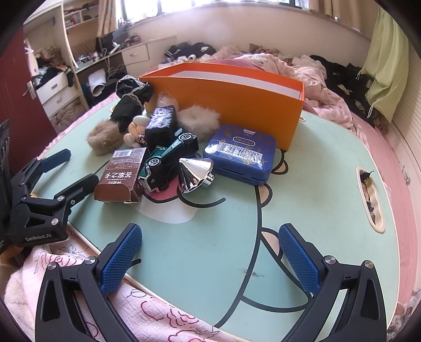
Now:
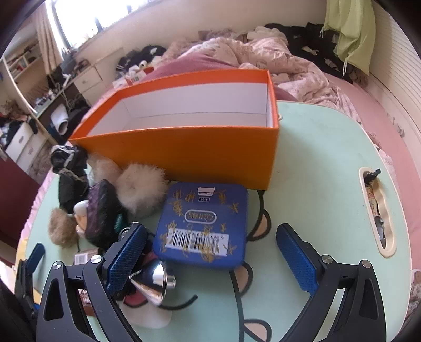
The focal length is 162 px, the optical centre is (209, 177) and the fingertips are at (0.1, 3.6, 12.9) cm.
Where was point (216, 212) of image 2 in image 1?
[255, 142]
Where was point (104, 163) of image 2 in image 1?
[168, 100]
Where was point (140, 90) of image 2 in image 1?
[203, 67]
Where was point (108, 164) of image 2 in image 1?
[172, 101]
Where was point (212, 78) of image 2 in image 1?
[262, 75]
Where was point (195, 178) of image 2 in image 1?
[241, 125]
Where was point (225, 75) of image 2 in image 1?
[272, 76]
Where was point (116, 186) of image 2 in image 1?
[177, 115]
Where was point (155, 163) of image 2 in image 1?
[215, 108]
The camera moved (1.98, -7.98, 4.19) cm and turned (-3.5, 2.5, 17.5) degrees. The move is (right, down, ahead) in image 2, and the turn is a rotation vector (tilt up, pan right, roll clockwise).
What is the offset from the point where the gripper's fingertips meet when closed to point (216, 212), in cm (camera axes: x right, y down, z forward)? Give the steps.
In image 1: (255, 142)
Lens distortion: small
Without the rotation = (255, 142) rotated by (3.5, -2.5, -17.5) degrees = (234, 121)
Disparity in y = 121 − 212 = -91 px
Pixels from centre = 121 − 177 = -56 px
Depth = (focal length × move down − pixels from centre × move ahead) ÷ disparity = (162 × (-7.98) − (-56) × 4.19) ÷ (-91) = (-1292.76 − (-234.64)) ÷ (-91) = -1058.12 ÷ (-91) = 11.6 cm
Right of the camera = (x − centre x) × depth ÷ focal length = (216 − 209) × 11.6 ÷ 162 = 0.5 cm
Down from the camera = (y − centre y) × depth ÷ focal length = (212 − 177) × 11.6 ÷ 162 = 2.5 cm
From the fingertips = (right, down, depth) − fingertips = (0.5, 2.5, 11.6) − (0.1, 3.6, 12.9) = (0.4, -1.1, -1.3) cm
Between the fingers? maybe
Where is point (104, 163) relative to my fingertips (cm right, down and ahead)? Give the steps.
In image 1: (168, 100)
Lens distortion: too large to triangulate
Estimated depth ≈ 14.2 cm
Right of the camera ≈ -11.0 cm
Down from the camera ≈ -1.4 cm
From the fingertips = (right, down, depth) − fingertips = (-11.0, -1.4, 14.2) − (0.1, 3.6, 12.9) = (-11.1, -5.0, 1.3) cm
Between the fingers? no
